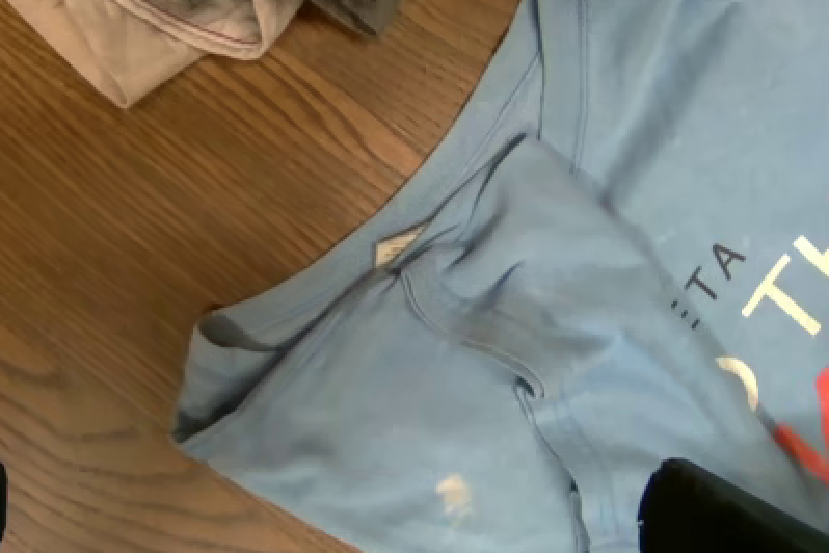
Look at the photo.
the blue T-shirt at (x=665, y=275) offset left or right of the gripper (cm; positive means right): 14.0
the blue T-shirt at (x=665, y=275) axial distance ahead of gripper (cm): 17.4
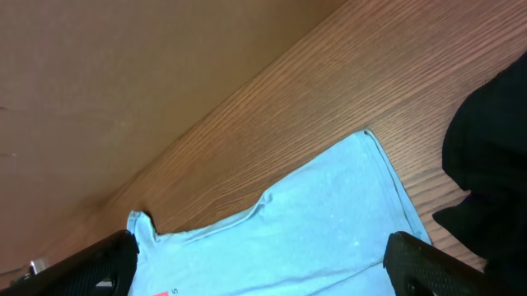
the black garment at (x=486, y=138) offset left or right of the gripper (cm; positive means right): 22.6
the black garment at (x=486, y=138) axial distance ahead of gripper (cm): 17.7
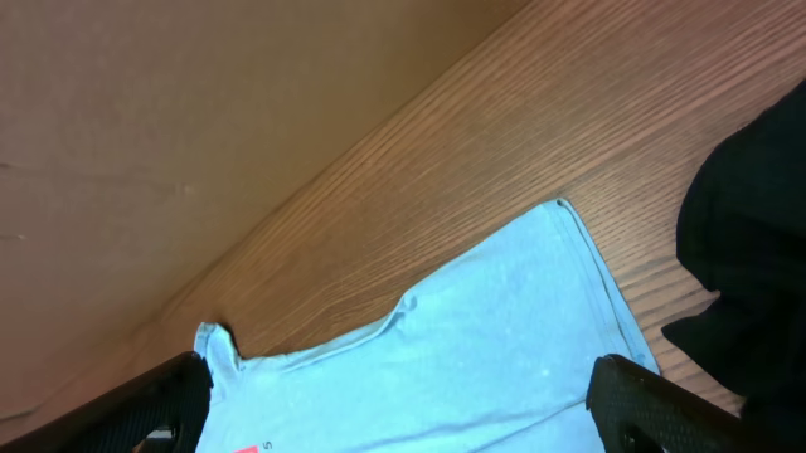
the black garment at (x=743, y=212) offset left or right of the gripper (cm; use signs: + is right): 22.6
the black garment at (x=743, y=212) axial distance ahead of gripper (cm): 17.7
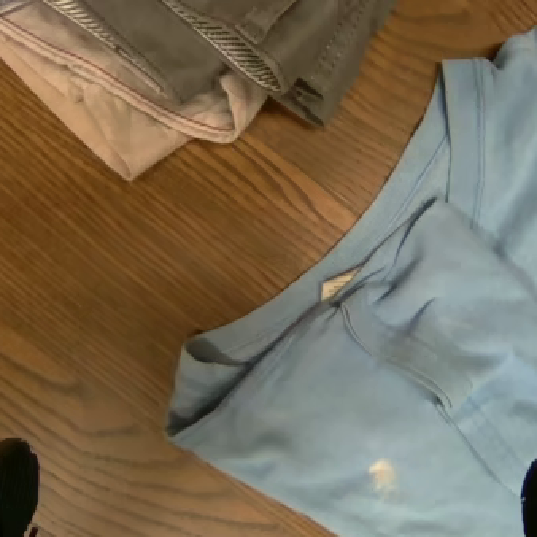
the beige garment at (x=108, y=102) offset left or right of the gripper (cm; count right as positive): -8.4
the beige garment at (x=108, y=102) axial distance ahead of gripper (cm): 19.0
